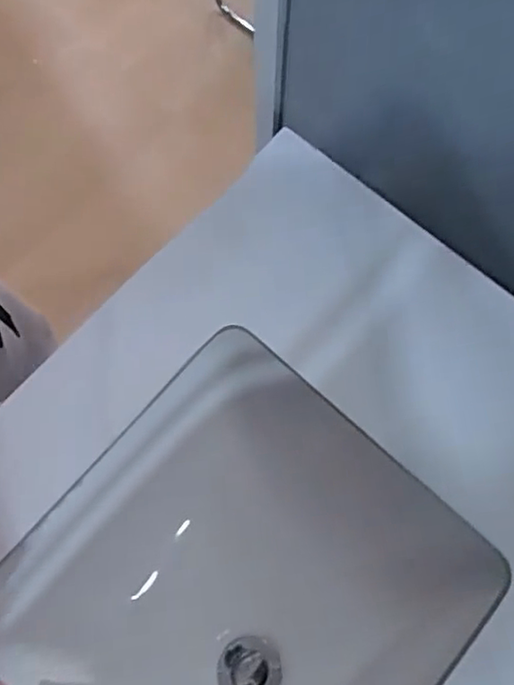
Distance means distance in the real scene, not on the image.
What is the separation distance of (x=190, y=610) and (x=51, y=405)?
0.235 m

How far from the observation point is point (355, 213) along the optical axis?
524 millimetres

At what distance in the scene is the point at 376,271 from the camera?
0.520 meters

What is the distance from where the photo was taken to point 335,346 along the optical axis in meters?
0.519

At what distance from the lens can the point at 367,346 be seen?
516mm

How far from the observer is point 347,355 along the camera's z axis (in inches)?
20.36

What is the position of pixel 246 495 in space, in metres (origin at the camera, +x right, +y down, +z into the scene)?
(-0.011, 0.145, 0.591)

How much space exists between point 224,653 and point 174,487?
16.0 centimetres

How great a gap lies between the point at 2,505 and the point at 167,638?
0.649 feet

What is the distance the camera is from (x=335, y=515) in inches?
23.08

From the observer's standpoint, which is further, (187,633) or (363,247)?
(187,633)

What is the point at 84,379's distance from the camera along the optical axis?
0.571 m

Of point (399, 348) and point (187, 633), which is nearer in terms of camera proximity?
point (399, 348)

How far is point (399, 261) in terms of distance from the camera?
52.3 centimetres

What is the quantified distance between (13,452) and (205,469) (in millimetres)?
182

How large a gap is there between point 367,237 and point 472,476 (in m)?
0.215

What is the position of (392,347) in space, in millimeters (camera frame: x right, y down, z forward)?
(116, 3, 516)

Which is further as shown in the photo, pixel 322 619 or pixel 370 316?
pixel 322 619

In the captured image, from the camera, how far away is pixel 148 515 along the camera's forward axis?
1.904 ft

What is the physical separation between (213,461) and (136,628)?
16.8 cm

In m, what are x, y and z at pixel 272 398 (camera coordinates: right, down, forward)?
(0.014, 0.050, 0.565)
